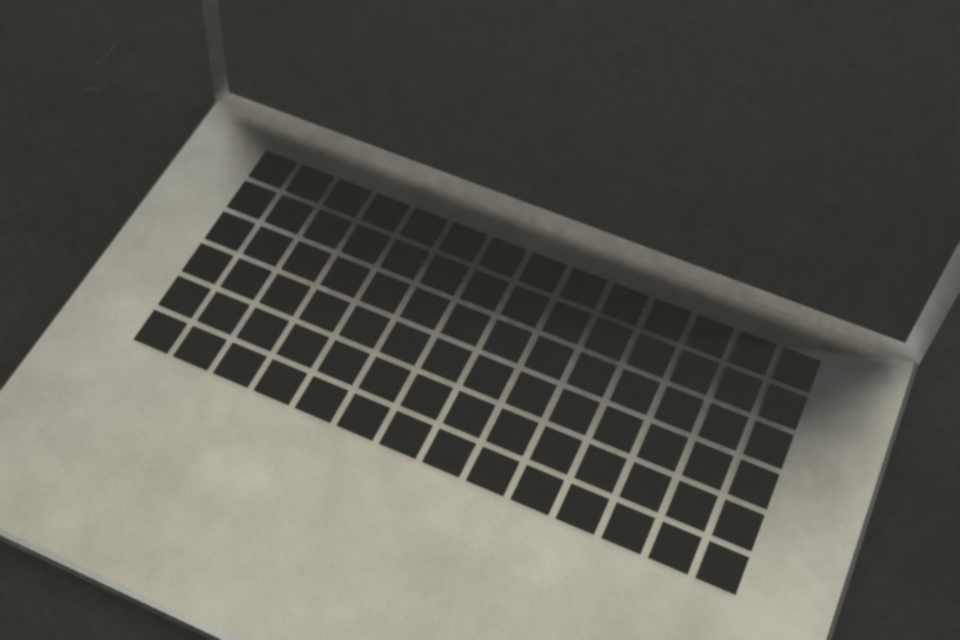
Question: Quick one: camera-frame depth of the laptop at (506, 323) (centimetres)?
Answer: 54.5cm.

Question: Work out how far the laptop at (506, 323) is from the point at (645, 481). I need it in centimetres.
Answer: 9.0cm.

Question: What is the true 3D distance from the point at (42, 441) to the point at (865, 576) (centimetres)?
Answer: 32.7cm.

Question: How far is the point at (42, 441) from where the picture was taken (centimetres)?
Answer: 51.4cm.

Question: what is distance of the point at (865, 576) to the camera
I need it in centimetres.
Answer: 50.2cm.

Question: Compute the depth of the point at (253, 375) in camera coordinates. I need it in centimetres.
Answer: 53.0cm.

